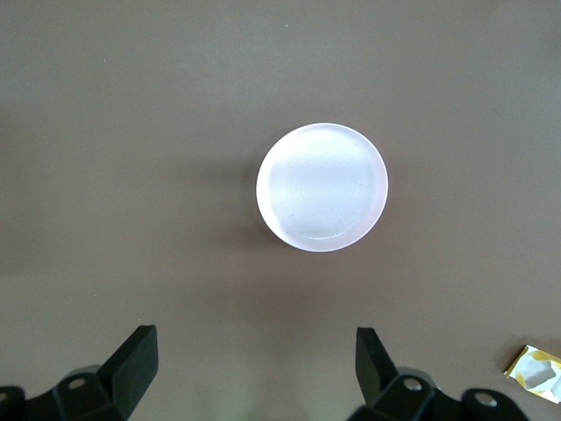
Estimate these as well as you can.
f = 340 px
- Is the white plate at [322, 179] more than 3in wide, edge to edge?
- Yes
